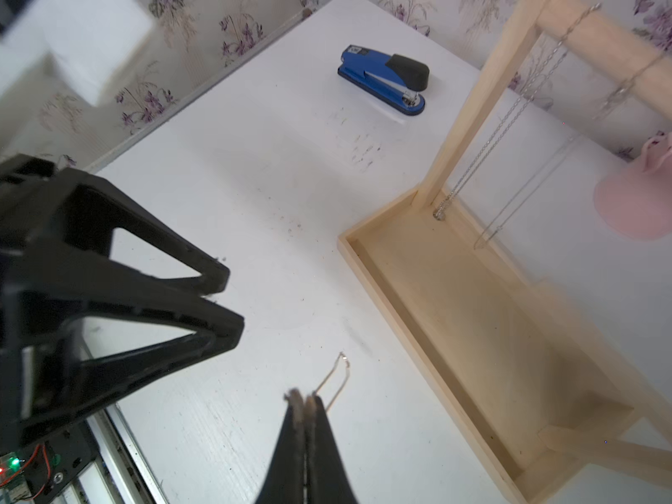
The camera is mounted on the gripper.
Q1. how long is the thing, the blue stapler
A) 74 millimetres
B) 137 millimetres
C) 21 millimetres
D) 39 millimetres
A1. B) 137 millimetres

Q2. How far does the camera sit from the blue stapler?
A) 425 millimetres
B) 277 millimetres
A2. A) 425 millimetres

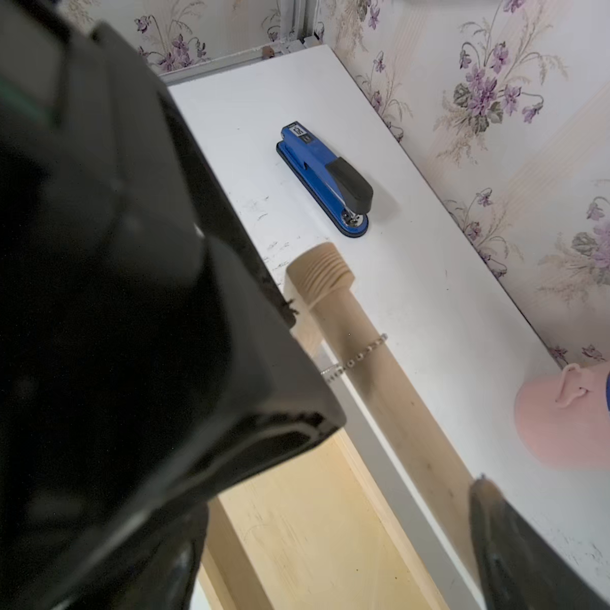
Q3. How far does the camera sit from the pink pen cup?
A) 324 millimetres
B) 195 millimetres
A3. A) 324 millimetres

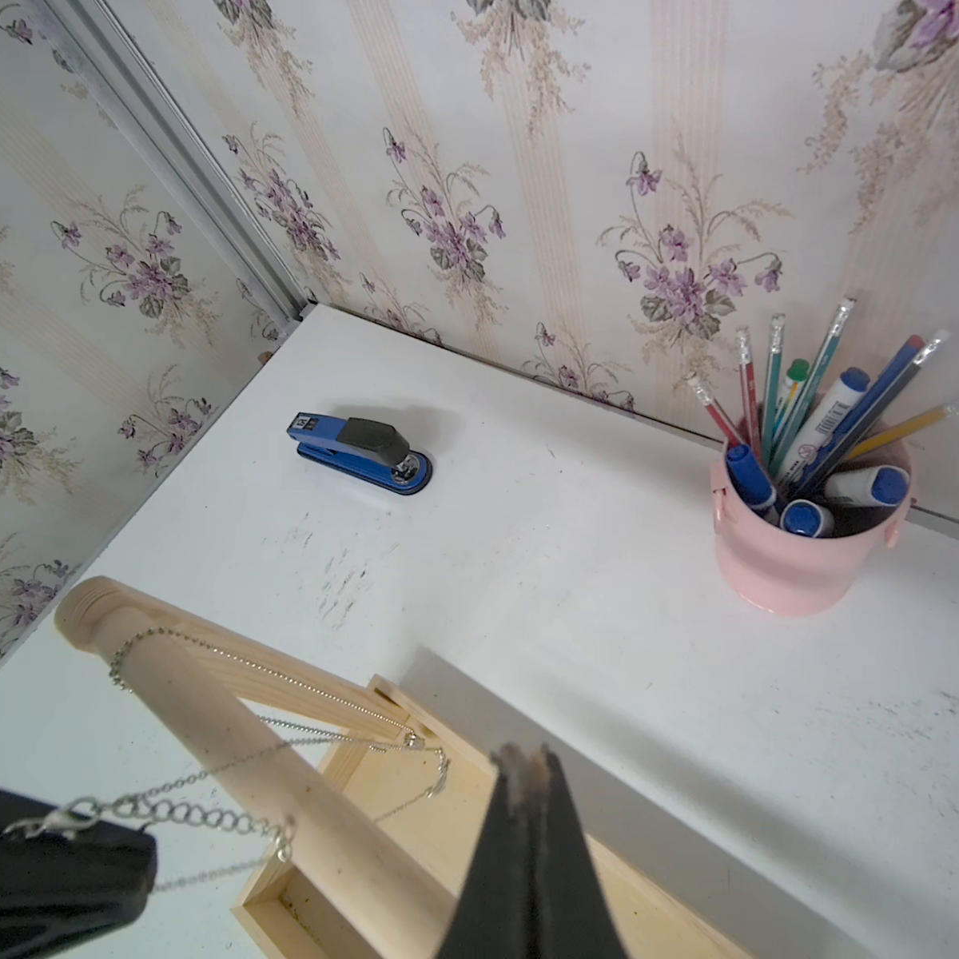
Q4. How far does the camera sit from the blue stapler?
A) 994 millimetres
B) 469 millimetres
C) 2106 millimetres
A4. B) 469 millimetres

